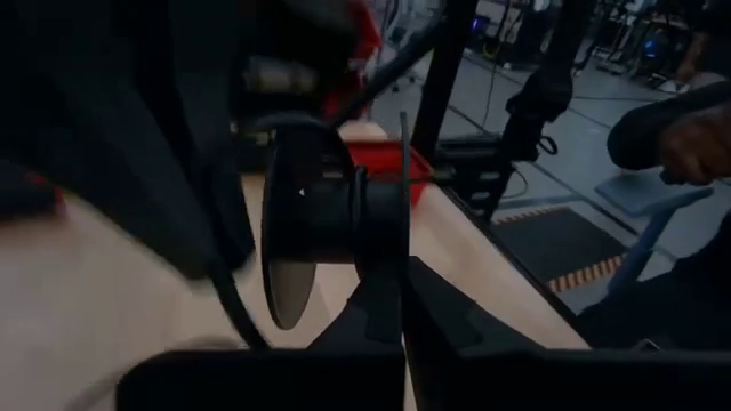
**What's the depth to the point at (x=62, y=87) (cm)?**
8 cm from the camera.

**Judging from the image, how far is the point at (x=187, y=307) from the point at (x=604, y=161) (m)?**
About 3.43 m, straight-line.

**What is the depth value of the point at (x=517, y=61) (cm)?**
I'd say 481 cm.

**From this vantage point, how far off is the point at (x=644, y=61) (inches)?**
Roughly 185 in.

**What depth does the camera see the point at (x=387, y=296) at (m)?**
Around 0.08 m.

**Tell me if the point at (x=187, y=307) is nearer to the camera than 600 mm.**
Yep.

